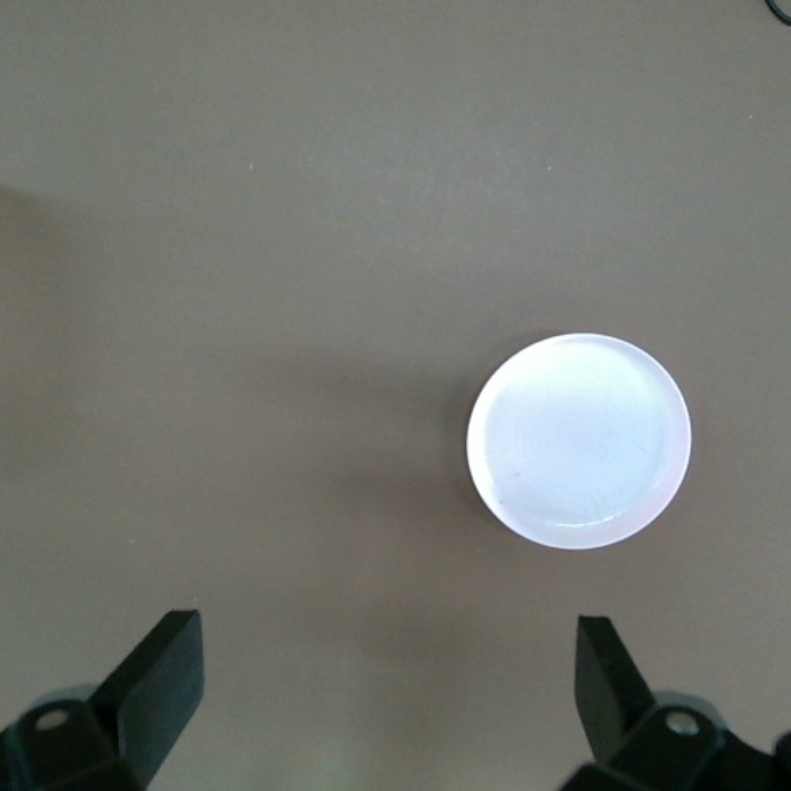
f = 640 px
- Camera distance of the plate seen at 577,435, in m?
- It's roughly 0.541 m from the lens.
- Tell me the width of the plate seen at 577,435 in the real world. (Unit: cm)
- 18.5 cm, roughly.
